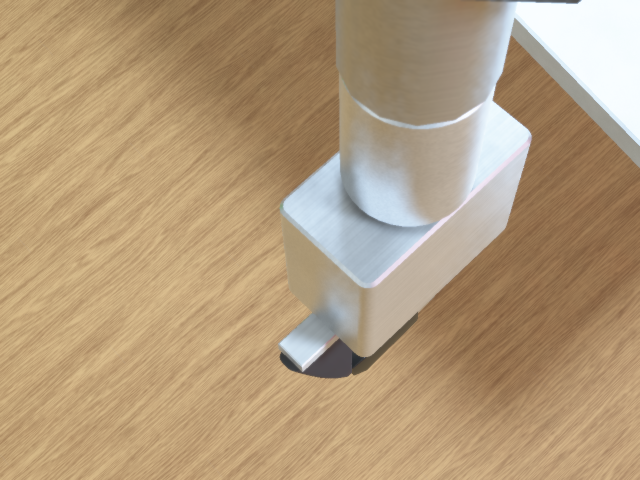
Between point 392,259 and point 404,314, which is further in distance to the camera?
point 404,314

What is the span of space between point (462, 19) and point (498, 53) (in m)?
0.029

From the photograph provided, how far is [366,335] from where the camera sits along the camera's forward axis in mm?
374

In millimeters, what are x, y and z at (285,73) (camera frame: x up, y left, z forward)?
(210, 43, 1439)

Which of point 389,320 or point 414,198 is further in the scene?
point 389,320

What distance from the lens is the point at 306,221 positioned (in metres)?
0.347

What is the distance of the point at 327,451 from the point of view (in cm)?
135.1

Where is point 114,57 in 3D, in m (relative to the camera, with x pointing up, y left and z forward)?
(0.231, 0.260, 1.443)

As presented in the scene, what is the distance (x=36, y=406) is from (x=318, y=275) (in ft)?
3.507

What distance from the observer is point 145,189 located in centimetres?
141.1

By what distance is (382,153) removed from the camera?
307 millimetres

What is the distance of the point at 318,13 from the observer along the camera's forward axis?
1454mm

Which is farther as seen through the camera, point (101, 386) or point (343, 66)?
point (101, 386)

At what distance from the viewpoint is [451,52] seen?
26.0cm

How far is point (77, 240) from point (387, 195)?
111.8 centimetres

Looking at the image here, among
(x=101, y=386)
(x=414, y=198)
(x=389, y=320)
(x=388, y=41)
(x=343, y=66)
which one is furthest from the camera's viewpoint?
(x=101, y=386)

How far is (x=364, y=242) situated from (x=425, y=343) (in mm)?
1045

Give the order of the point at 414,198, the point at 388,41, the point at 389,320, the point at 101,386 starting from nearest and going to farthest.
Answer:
the point at 388,41 < the point at 414,198 < the point at 389,320 < the point at 101,386

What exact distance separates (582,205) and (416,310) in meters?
1.052

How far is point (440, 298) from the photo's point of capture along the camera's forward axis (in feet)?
4.545

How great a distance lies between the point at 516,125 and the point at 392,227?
5.3 cm

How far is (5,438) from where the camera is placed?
1354 millimetres

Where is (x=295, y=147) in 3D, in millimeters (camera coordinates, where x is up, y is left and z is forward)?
(115, 30, 1421)
